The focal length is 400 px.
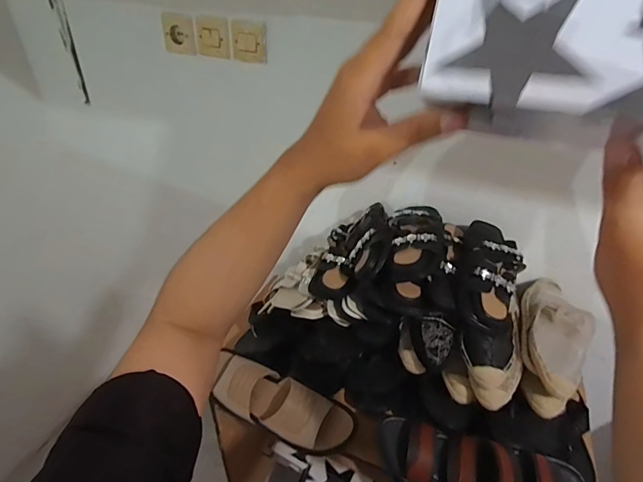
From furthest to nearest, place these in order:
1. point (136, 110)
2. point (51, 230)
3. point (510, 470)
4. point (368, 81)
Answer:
point (136, 110), point (51, 230), point (510, 470), point (368, 81)

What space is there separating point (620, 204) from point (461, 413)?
0.62 metres

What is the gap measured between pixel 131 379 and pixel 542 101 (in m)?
0.32

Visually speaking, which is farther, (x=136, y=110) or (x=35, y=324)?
(x=136, y=110)

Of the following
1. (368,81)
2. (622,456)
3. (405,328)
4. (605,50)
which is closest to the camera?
(605,50)

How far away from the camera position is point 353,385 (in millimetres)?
834

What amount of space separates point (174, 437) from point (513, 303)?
0.71 m

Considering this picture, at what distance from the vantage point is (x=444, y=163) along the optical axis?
84.6 cm

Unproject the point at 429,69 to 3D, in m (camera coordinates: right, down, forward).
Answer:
(0.052, -0.083, 0.193)

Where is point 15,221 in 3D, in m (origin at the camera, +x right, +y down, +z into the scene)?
(-0.664, -0.043, 0.865)

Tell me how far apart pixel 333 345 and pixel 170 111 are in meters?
0.80

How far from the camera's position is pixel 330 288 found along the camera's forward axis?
0.80 meters

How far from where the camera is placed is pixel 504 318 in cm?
66.7

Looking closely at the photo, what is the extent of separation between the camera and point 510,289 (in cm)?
71.0

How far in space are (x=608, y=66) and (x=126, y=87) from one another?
3.990 feet

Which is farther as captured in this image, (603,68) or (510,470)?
(510,470)

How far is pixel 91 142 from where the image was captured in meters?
1.16

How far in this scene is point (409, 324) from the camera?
78.3 centimetres

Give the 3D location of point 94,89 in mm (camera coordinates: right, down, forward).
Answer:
(-625, -419, 1100)

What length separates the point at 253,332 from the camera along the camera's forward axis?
0.89 m

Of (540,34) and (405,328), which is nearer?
(540,34)

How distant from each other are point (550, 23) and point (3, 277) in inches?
43.92

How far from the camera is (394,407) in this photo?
2.606ft
